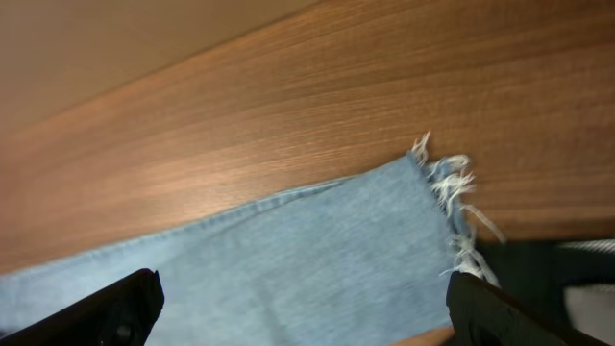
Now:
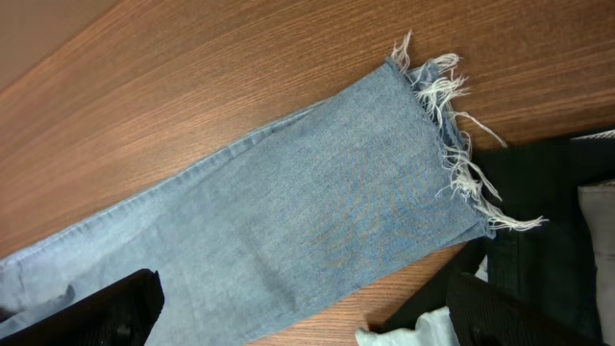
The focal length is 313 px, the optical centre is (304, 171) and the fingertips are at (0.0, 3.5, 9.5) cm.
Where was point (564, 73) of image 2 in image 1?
[555, 188]
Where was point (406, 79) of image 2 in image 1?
[422, 172]
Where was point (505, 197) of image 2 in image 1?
[503, 287]
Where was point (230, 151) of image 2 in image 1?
[257, 206]
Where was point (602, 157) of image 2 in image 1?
[584, 263]
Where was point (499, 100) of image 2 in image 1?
[500, 201]
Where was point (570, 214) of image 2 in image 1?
[558, 313]
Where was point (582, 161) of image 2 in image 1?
[568, 266]
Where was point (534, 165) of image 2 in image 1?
[528, 263]
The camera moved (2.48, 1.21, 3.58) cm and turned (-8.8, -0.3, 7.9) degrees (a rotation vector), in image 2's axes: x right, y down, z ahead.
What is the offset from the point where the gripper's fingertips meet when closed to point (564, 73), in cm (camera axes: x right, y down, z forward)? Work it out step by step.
In image 1: (555, 188)
Lens distortion: small
With the camera's turn undone = (555, 188) rotated by (8.8, 0.3, -7.9) degrees = (557, 104)
Parallax in y = 104 − 73 = 31 px
Pixels from centre = 104 − 171 = -67 px
Depth = (focal length × move down − pixels from centre × move ahead) ÷ parallax = (313 × 1.21 − (-67) × 3.58) ÷ 31 = (378.73 − (-239.86)) ÷ 31 = 618.59 ÷ 31 = 20.0 cm
Right of the camera ≈ 16.8 cm
Down from the camera ≈ -6.4 cm
From the fingertips = (right, down, depth) − fingertips = (16.8, -6.4, 20.0) − (0.0, 3.5, 9.5) = (16.8, -9.9, 10.5) cm
Between the fingers? no
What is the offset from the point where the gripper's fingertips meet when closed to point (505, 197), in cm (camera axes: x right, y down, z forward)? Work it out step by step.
In image 1: (503, 287)
Lens distortion: small, but the parallax is too slight for a reliable depth
Estimated depth ≈ 19.7 cm
Right of the camera ≈ 12.8 cm
Down from the camera ≈ 1.6 cm
From the fingertips = (right, down, depth) − fingertips = (12.8, 1.6, 19.7) − (0.0, 3.5, 9.5) = (12.8, -1.9, 10.2) cm
Between the fingers? no
